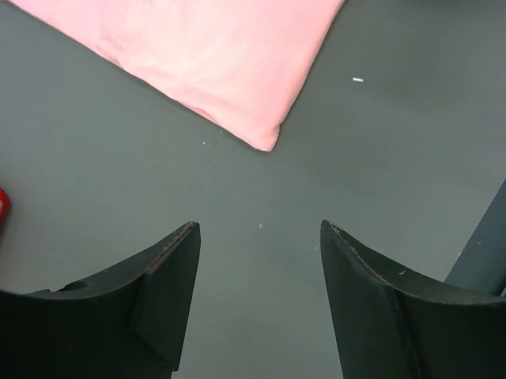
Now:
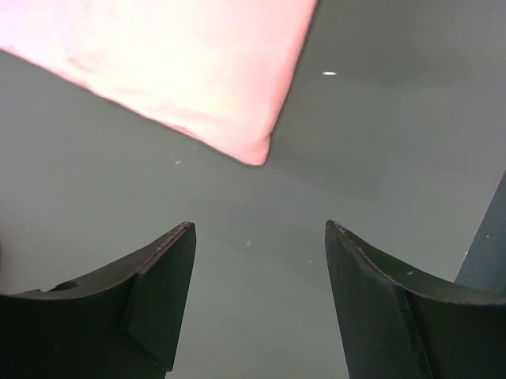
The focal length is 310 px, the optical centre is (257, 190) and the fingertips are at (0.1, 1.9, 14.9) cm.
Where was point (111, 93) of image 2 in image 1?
[140, 73]
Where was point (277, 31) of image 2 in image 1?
[298, 34]
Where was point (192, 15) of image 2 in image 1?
[225, 12]
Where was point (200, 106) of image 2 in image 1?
[221, 93]
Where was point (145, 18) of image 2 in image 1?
[183, 9]
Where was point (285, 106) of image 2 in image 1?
[296, 101]
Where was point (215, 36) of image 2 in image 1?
[243, 33]
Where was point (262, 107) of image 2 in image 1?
[276, 100]
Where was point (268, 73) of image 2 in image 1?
[286, 69]
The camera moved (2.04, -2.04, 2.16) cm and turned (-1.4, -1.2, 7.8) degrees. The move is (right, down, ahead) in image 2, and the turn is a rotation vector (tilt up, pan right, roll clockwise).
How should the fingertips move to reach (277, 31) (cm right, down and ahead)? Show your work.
Same point in image 1: (298, 34)
Lens distortion: small
Corrected for the turn = (298, 34) rotated by (1.4, 1.2, -7.8) degrees = (283, 19)
Disparity in y = 19 - 31 = -12 px
Pixels from centre = 19 - 190 = -171 px
Depth = (focal length × move down - pixels from centre × move ahead) / disparity = (310 × (-2.04) - (-171) × 2.16) / (-12) = (-632.4 - (-369.36)) / (-12) = -263.04 / (-12) = 21.9 cm
Right of the camera = (x - centre x) × depth / focal length = (277 - 257) × 21.9 / 310 = 1.4 cm
Down from the camera = (y - centre y) × depth / focal length = (31 - 190) × 21.9 / 310 = -11.2 cm
From the fingertips = (right, down, depth) - fingertips = (1.4, -11.2, 21.9) - (0.1, 1.9, 14.9) = (1.3, -13.1, 7.0) cm
Is that point where the fingertips would close? no
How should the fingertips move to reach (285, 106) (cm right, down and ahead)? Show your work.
Same point in image 1: (296, 101)
Lens distortion: small
Corrected for the turn = (296, 101) rotated by (1.4, 1.2, -7.8) degrees = (290, 88)
Disparity in y = 88 - 106 = -18 px
Pixels from centre = 88 - 190 = -102 px
Depth = (focal length × move down - pixels from centre × move ahead) / disparity = (310 × (-2.04) - (-102) × 2.16) / (-18) = (-632.4 - (-220.32)) / (-18) = -412.08 / (-18) = 22.9 cm
Right of the camera = (x - centre x) × depth / focal length = (285 - 257) × 22.9 / 310 = 2.1 cm
Down from the camera = (y - centre y) × depth / focal length = (106 - 190) × 22.9 / 310 = -6.2 cm
From the fingertips = (right, down, depth) - fingertips = (2.1, -6.2, 22.9) - (0.1, 1.9, 14.9) = (2.0, -8.1, 8.0) cm
Is that point where the fingertips would close? no
